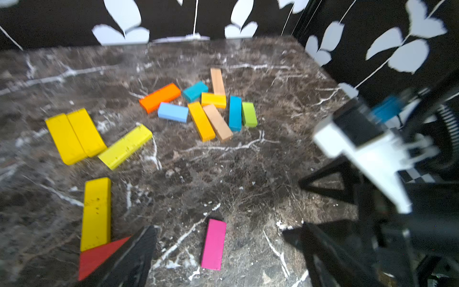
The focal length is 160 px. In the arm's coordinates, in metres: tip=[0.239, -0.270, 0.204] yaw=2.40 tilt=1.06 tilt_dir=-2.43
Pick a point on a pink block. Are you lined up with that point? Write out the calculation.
Pink block: at (213, 244)
Going straight down, the gripper lands at: (199, 244)
Gap right in the image: about 0.021 m
Gap up in the image: about 0.000 m
Image right, in the arm's axes = (cos(yaw), sin(yaw)) = (cos(2.40), sin(2.40)) = (-0.737, 0.675)
Image up, in the arm's axes = (-sin(yaw), cos(yaw)) = (-0.675, -0.737)
Move = gap right * image right + gap up * image up = 0.021 * (-0.737, 0.675) + 0.000 * (-0.675, -0.737) = (-0.015, 0.014) m
Goal = tip + move = (0.239, -0.270) + (-0.015, 0.014) = (0.224, -0.256) m
Distance to move = sqrt((-0.015)^2 + 0.014^2) = 0.021 m
Lined up (within 0.02 m)? 0.021 >= 0.02, so no
